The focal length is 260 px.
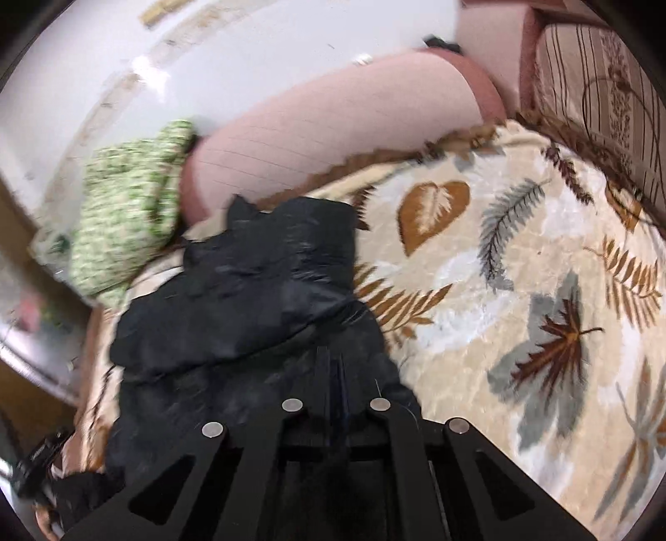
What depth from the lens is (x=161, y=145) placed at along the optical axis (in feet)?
1.573

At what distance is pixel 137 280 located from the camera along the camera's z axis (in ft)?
1.867

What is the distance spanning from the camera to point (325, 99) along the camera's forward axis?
411 millimetres

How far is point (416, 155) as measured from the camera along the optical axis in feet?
1.406

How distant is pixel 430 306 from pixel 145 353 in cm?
39.6

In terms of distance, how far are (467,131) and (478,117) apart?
6.2cm

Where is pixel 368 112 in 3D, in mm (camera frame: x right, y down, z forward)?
(76, -331, 403)

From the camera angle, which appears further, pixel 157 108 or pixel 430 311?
pixel 157 108

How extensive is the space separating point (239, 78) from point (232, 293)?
0.655 meters

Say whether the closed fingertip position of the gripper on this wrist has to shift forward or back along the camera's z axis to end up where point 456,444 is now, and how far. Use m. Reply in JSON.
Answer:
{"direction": "back", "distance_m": 0.073}

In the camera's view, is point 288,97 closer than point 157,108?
Yes

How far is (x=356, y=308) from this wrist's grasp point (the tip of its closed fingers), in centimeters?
12.2

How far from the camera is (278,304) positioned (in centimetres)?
24.7

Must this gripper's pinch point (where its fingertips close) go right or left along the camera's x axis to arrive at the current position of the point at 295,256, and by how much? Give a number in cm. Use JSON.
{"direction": "left", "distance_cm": 3.7}

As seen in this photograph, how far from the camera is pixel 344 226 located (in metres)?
0.312

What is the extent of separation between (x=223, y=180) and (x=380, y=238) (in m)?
0.356

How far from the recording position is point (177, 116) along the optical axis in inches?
21.65

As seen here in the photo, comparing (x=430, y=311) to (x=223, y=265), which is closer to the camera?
(x=430, y=311)

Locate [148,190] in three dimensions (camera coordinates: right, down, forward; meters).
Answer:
(-0.385, -0.204, 0.419)

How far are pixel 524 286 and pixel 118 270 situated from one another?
32.00 inches

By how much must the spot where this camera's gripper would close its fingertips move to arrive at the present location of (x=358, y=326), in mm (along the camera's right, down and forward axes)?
(27, 1, 110)

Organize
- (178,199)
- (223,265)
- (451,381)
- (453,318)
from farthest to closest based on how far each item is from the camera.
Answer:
(178,199), (223,265), (453,318), (451,381)

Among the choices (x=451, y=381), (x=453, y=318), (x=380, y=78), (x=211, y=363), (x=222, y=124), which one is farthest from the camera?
(x=222, y=124)

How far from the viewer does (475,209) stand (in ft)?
1.020

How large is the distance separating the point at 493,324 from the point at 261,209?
0.452 m

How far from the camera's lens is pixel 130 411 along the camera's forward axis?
291 millimetres

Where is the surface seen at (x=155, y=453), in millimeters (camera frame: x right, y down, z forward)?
(-250, 241, 245)
